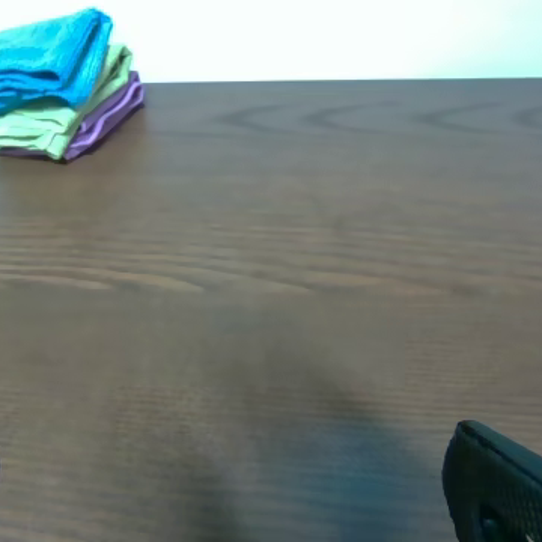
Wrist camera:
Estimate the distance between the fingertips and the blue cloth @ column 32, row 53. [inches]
16.8 in
